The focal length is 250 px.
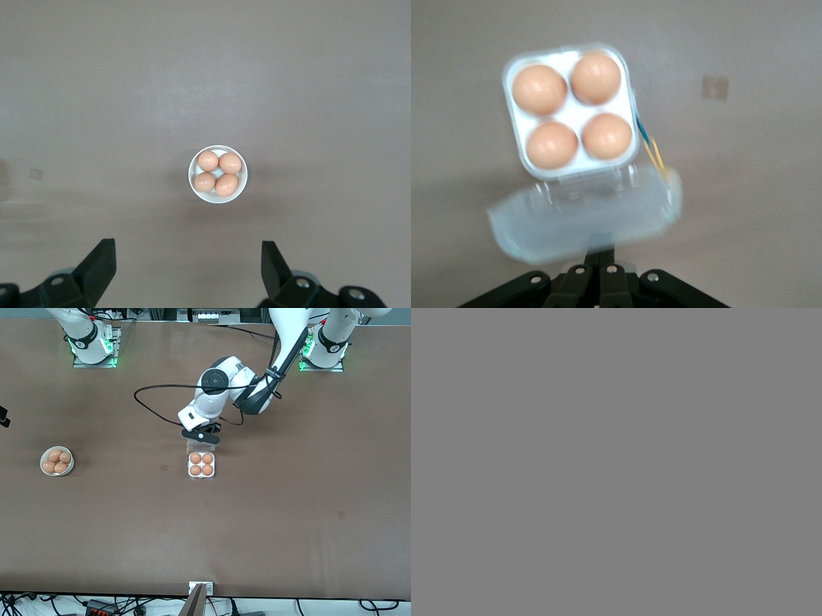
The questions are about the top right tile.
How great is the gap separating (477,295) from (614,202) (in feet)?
0.638

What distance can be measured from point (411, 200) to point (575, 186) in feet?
0.482

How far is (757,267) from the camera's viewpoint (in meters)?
0.294

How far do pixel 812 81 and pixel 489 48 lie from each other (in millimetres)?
334

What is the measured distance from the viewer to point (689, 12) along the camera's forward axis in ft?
0.793

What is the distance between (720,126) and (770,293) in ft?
0.717

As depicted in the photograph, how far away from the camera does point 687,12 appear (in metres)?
0.242

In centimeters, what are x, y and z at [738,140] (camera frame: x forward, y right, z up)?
(26.8, 13.0, 1.8)

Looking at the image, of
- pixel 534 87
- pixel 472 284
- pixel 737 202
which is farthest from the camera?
pixel 737 202

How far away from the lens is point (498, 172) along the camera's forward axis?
233 millimetres

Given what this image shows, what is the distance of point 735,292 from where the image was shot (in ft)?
0.965

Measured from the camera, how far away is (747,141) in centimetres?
27.0

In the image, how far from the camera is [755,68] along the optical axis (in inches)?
10.25

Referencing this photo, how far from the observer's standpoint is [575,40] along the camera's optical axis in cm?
22.9

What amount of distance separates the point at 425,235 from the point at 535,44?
0.204 meters

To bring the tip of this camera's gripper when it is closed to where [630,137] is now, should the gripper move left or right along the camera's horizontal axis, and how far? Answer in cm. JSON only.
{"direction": "right", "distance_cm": 2.0}

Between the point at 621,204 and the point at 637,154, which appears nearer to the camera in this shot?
the point at 621,204

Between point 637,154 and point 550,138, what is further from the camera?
point 637,154

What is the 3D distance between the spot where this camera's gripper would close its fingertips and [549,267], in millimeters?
119

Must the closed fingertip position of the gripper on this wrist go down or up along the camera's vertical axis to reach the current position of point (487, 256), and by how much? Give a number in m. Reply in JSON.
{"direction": "down", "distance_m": 0.035}

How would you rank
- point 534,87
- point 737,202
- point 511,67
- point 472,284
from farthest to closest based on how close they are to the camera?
point 737,202
point 472,284
point 511,67
point 534,87

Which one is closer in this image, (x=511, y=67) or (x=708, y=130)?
(x=511, y=67)

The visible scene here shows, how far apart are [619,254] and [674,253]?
0.199 feet

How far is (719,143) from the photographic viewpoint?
0.265m

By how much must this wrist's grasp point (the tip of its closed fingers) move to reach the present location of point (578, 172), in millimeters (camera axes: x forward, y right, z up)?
(40, -22, 49)

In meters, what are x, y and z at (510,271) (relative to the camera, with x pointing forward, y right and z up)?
(0.247, -0.108, -0.115)

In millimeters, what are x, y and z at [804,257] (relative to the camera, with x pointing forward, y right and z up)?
(303, 228, -123)
